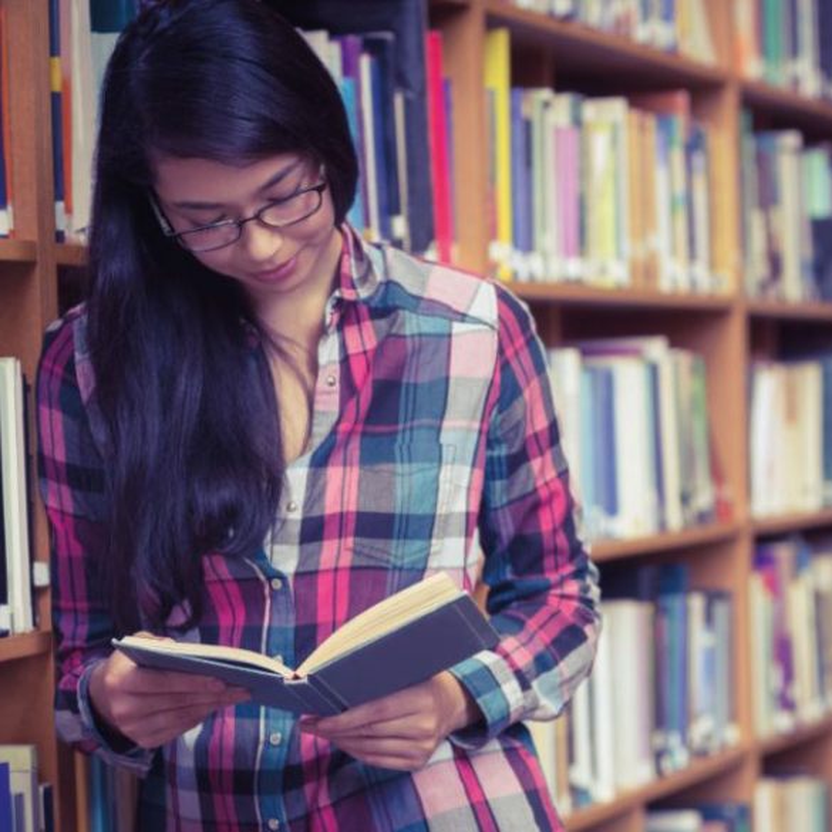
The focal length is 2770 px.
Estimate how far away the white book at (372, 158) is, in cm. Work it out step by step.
Edges: (367, 53), (376, 240)
Physical size ≈ 20.3 cm
Size in pixels = √((376 - 367)² + (240 - 53)²) = 187 px
Distance from the camera = focal length × physical size / size in pixels = 2770 × 20.3 / 187 = 300.7 cm
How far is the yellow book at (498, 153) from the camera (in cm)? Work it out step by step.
Edges: (496, 28), (499, 278)
Physical size ≈ 28.8 cm
Size in pixels = √((499 - 496)² + (278 - 28)²) = 250 px
Distance from the camera = focal length × physical size / size in pixels = 2770 × 28.8 / 250 = 319.1 cm
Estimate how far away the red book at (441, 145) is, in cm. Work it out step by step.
Edges: (434, 29), (446, 262)
Physical size ≈ 26.1 cm
Size in pixels = √((446 - 434)² + (262 - 29)²) = 233 px
Distance from the camera = focal length × physical size / size in pixels = 2770 × 26.1 / 233 = 310.3 cm
